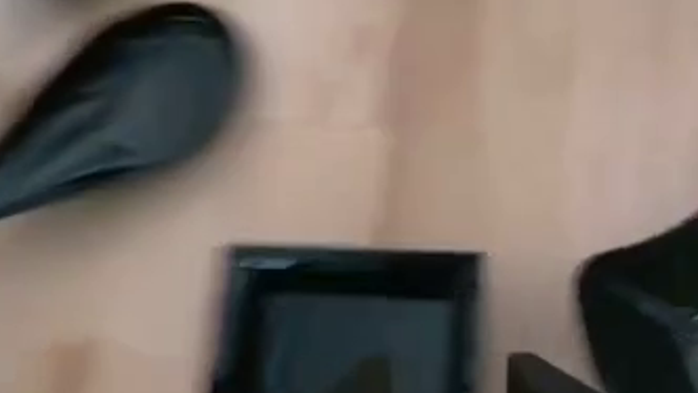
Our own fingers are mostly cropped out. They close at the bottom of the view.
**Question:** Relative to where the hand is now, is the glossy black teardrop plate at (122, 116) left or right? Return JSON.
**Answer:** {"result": "left"}

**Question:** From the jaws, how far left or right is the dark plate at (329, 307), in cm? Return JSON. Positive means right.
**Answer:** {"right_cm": -2.5}

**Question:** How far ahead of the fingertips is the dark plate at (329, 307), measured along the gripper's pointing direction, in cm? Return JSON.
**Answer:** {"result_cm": 5.2}

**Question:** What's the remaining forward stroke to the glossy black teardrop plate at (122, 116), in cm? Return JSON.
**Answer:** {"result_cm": 8.9}

